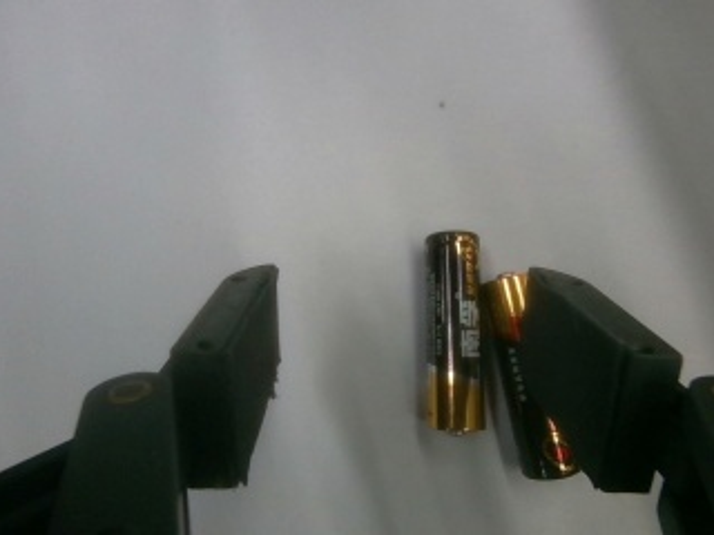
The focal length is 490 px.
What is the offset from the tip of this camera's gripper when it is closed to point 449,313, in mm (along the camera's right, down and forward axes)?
(13, 4, 3)

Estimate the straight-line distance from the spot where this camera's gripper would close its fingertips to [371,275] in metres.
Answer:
0.019

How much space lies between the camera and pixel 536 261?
0.133 m

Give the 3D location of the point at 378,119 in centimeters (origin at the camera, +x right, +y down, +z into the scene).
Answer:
(0.6, -4.2, 13.9)

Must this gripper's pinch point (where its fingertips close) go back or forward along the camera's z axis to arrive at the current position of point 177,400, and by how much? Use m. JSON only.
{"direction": "back", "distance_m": 0.047}

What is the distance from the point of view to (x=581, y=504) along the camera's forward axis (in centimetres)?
12.1

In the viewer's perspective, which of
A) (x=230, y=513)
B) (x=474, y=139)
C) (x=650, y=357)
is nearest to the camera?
(x=650, y=357)

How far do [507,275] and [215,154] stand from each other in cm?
8.5

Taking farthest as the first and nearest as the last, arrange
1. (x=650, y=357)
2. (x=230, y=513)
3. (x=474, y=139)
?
(x=474, y=139) > (x=230, y=513) > (x=650, y=357)

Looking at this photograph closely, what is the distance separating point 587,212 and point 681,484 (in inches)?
3.48

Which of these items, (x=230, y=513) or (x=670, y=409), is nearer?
(x=670, y=409)

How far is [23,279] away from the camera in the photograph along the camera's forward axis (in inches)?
4.94

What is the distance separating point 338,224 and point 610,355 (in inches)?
3.12

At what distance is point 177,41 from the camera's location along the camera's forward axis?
141mm

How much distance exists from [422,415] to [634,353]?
6.6 centimetres

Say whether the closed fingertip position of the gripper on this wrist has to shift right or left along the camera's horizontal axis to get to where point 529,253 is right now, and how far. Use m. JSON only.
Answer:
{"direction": "right", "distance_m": 0.039}

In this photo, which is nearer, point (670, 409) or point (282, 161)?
point (670, 409)

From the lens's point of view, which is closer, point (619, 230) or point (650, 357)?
point (650, 357)

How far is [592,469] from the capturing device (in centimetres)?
7.3

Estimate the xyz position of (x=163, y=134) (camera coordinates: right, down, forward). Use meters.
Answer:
(-0.054, -0.037, 0.135)

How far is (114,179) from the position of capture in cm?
13.2

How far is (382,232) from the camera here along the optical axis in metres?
0.132

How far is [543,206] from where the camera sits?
13.6cm

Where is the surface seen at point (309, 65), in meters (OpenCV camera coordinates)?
(-0.014, -0.059, 0.141)

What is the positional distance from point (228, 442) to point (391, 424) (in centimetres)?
6.3

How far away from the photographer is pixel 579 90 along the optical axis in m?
0.143
